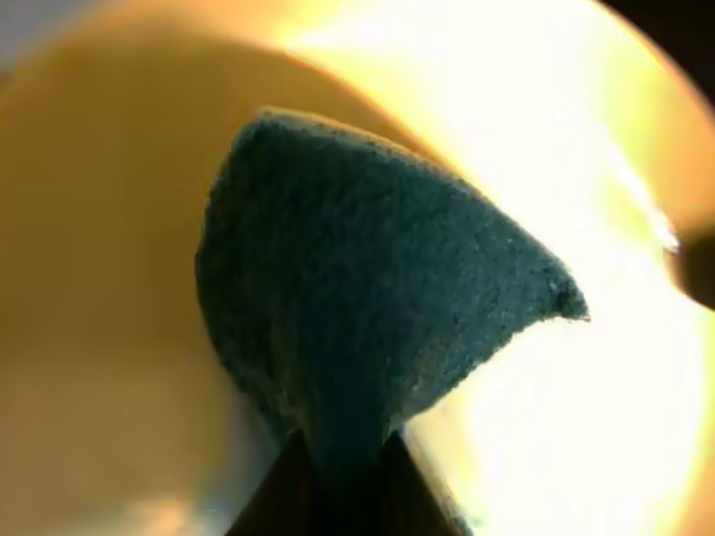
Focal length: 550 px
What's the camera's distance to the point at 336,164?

The depth is 8.1 cm.

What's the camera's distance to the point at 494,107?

The depth is 12.1 cm.

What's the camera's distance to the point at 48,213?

The depth is 9.5 cm.

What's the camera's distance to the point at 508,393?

The depth is 12.2 cm.

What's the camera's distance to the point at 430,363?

The depth is 8.4 cm.

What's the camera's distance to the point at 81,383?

The depth is 9.9 cm.

